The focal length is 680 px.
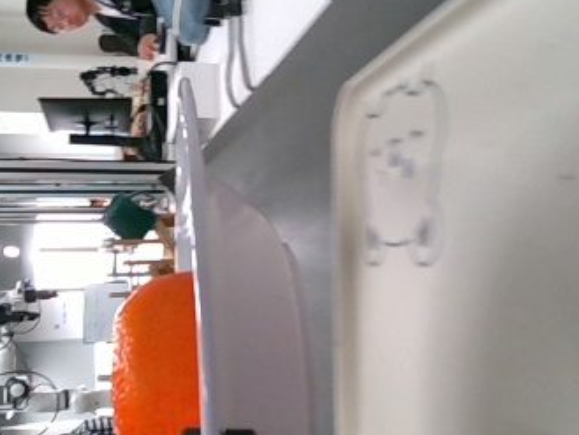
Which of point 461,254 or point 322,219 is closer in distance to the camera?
point 461,254

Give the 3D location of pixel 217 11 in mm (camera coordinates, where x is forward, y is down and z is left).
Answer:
(1080, -325, 115)

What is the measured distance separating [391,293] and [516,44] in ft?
0.522

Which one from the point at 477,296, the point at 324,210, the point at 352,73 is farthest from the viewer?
the point at 324,210

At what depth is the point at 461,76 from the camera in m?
0.310

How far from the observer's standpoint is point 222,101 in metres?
1.138

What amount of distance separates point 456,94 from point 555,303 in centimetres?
11.3

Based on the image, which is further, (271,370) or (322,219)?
(322,219)

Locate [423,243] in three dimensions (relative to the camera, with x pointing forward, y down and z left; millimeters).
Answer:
(345, 13, -67)

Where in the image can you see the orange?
[159, 368]

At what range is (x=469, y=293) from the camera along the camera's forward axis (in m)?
0.300

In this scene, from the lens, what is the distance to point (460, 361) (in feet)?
1.004

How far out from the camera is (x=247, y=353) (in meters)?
0.166

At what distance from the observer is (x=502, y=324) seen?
274 millimetres

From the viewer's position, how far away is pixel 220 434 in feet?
0.493

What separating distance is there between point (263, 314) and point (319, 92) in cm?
36.7

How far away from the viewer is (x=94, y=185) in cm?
148.2

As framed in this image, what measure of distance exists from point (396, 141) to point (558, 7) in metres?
0.140
